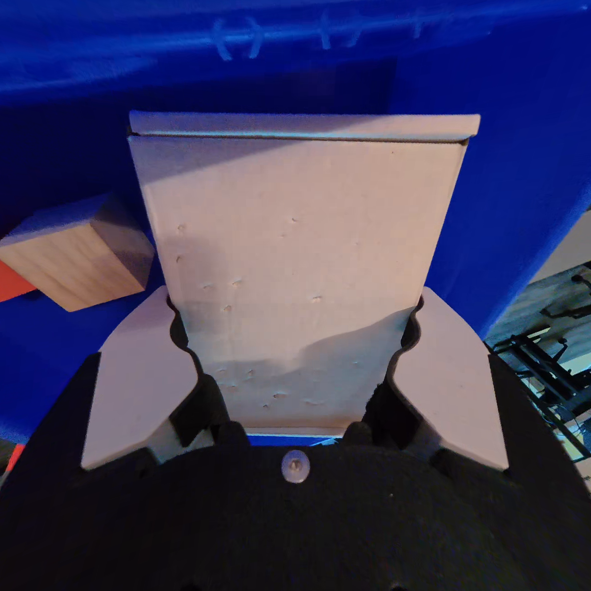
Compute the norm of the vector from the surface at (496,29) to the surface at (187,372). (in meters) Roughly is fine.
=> 0.14
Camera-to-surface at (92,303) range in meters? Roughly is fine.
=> 0.12
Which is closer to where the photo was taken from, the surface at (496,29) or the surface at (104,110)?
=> surface at (496,29)
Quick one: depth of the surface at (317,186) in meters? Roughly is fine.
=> 0.08
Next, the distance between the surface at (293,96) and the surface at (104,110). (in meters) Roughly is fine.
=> 0.08
